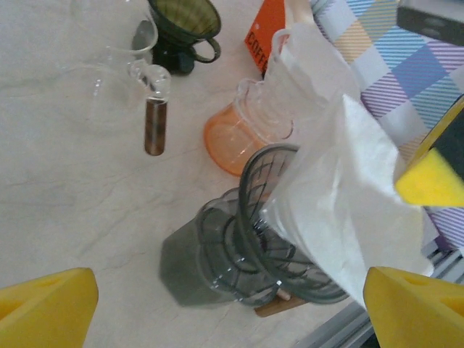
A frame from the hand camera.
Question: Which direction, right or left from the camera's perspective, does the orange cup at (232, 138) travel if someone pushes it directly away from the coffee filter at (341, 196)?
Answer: left

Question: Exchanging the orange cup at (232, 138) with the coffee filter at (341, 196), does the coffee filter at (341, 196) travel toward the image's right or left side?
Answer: left

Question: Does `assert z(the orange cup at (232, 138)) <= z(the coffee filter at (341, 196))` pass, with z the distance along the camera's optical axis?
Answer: no

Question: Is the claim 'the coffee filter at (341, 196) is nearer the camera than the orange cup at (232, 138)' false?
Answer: no

